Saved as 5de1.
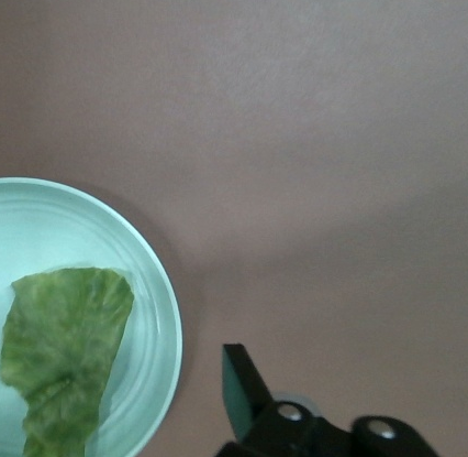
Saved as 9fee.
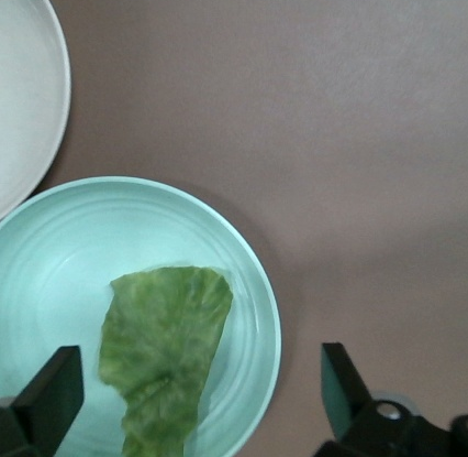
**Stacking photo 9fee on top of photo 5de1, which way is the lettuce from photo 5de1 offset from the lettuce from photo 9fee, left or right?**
left

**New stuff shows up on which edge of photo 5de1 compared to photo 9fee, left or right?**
right

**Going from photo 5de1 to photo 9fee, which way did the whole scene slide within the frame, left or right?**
right

